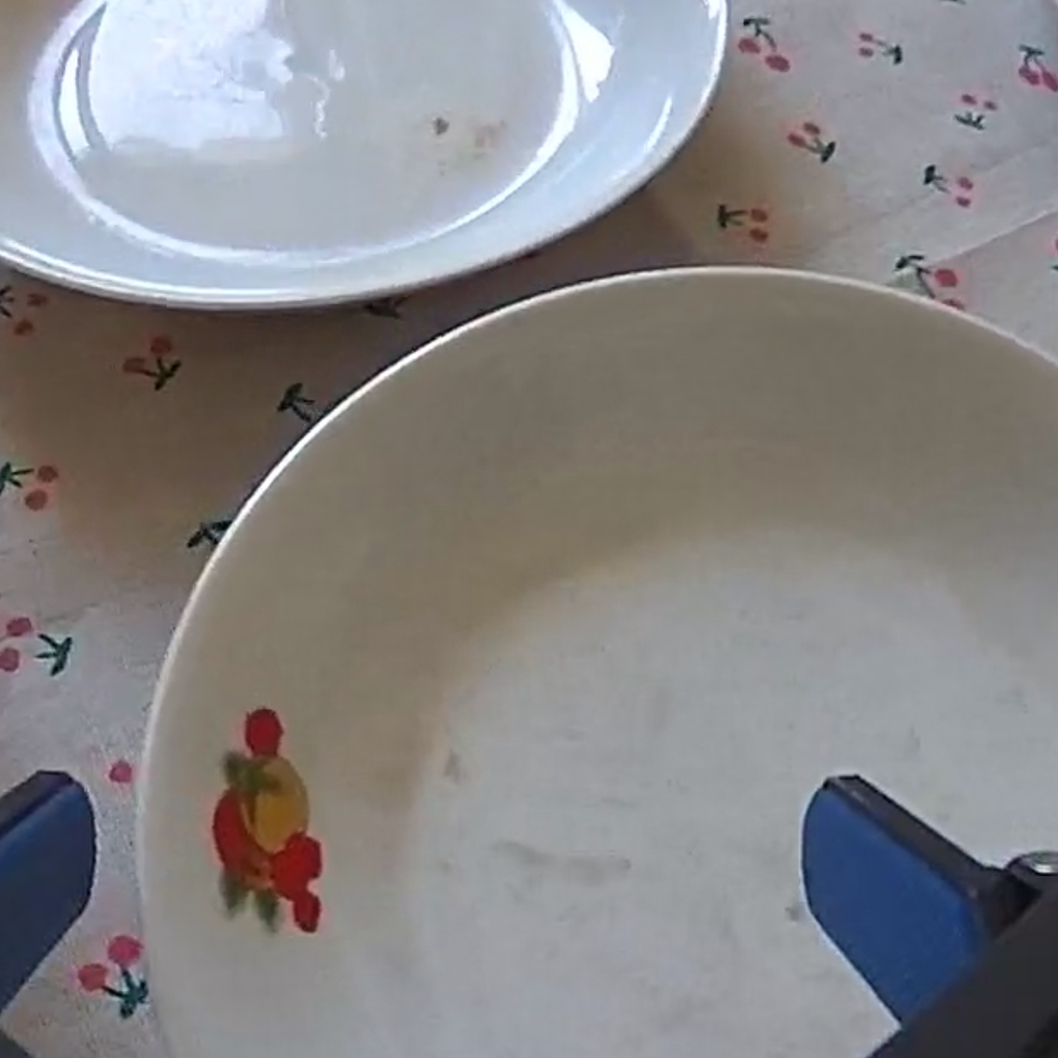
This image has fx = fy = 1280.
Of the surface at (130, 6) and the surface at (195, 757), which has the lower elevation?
the surface at (130, 6)
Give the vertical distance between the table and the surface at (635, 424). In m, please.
0.02 meters
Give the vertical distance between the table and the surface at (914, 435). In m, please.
0.02 meters
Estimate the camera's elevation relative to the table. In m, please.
0.19 meters
